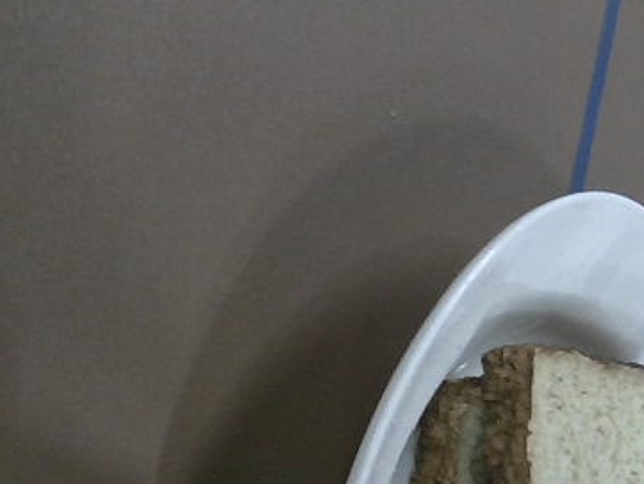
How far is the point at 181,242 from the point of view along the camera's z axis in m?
0.169

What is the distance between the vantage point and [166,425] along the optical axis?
168mm

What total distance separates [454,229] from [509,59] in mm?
58

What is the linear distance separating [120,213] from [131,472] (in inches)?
1.98

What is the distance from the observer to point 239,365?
0.181m

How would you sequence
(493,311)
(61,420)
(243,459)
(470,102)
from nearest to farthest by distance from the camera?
(61,420) → (243,459) → (493,311) → (470,102)

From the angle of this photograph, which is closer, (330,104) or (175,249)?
(175,249)

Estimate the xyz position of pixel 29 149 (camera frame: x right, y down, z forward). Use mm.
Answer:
(-50, -16, 146)

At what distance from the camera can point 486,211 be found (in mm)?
251

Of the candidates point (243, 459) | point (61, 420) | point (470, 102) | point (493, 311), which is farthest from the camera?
point (470, 102)

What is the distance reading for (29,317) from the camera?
0.147 meters

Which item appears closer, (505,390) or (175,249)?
(175,249)

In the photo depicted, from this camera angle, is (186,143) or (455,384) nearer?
(186,143)

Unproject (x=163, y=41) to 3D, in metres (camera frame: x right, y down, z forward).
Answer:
(-0.030, -0.038, 0.165)

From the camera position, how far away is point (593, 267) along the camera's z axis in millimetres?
238

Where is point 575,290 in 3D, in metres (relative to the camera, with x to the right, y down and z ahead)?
(0.074, 0.014, 0.237)

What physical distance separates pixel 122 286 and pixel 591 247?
135mm

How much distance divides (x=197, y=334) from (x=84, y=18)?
0.064 metres

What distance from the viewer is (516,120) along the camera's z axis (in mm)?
262

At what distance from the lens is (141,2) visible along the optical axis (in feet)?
0.531

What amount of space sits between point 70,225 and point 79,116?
1.9 cm

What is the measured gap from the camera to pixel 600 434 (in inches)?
8.29

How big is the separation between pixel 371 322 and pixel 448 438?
36 mm
